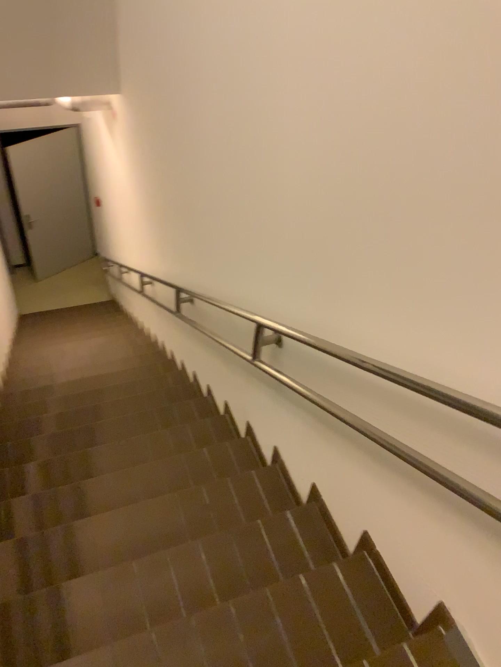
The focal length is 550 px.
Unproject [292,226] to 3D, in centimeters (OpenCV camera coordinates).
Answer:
(13, -30, 166)

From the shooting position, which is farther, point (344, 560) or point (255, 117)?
point (255, 117)

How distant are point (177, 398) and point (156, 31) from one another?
1.93 meters

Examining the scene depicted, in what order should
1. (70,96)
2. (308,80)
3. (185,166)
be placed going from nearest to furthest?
1. (308,80)
2. (185,166)
3. (70,96)

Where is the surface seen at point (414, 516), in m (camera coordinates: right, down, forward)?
(0.40, 0.46, 1.33)

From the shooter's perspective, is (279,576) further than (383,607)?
Yes

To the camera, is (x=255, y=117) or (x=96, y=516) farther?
(x=96, y=516)

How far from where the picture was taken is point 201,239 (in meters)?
2.61

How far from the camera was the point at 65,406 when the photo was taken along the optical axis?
3332mm

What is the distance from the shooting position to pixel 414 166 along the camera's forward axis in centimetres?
108

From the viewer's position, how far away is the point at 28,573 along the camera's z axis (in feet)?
5.97

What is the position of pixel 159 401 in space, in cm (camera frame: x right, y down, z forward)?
(-53, 44, 323)

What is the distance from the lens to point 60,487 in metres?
2.32

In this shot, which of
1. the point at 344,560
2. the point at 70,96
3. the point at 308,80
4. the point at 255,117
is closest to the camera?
the point at 308,80

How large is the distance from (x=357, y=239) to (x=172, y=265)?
2069 mm

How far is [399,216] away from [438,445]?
1.62 ft

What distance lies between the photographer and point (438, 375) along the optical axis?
1.14 meters

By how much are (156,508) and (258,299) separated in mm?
877

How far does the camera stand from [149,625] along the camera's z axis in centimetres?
152

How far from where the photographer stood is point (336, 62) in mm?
1255

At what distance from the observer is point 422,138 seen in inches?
41.1

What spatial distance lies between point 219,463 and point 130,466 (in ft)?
1.31

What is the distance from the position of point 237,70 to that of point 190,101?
589mm
